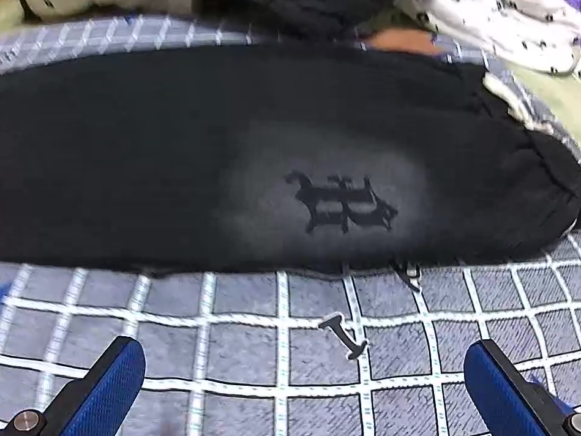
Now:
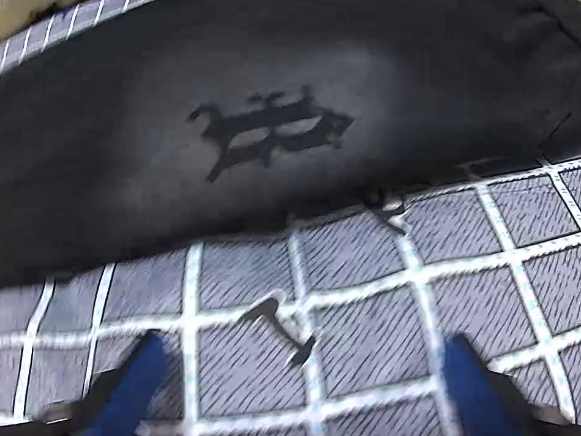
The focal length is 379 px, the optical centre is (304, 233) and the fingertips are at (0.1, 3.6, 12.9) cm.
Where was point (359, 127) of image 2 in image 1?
[402, 217]
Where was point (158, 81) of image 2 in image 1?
[262, 140]
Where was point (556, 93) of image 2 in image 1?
[527, 216]
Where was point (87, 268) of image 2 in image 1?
[185, 271]
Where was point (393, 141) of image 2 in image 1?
[421, 232]
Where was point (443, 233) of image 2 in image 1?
[441, 295]
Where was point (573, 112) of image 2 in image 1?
[535, 232]
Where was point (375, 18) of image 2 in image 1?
[417, 133]
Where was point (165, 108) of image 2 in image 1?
[267, 164]
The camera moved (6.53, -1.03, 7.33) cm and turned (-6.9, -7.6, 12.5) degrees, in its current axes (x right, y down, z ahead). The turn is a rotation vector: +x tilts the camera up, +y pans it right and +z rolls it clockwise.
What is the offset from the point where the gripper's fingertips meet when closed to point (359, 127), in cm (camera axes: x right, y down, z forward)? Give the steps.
In image 1: (402, 217)
Lens distortion: small
Without the rotation = (402, 217) rotated by (6.9, 7.6, -12.5) degrees = (448, 141)
Parallax in x = 448 − 359 = 89 px
Pixels from centre = 448 − 304 = 144 px
Depth = (focal length × move right − pixels from centre × move ahead) ÷ parallax = (379 × 6.53 − 144 × 7.33) ÷ 89 = (2474.87 − 1055.52) ÷ 89 = 1419.35 ÷ 89 = 15.9 cm
Right of the camera ≈ 2.4 cm
Down from the camera ≈ -4.6 cm
Offset = (right, down, depth) − fingertips = (2.4, -4.6, 15.9) − (0.1, 3.6, 12.9) = (2.3, -8.2, 3.0) cm
Between the fingers? no
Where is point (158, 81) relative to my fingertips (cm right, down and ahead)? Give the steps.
In image 1: (262, 140)
Lens distortion: too large to triangulate
Estimated depth ≈ 19.4 cm
Right of the camera ≈ -8.4 cm
Down from the camera ≈ -8.7 cm
Offset = (right, down, depth) − fingertips = (-8.4, -8.7, 19.4) − (0.1, 3.6, 12.9) = (-8.5, -12.3, 6.5) cm
Between the fingers? no
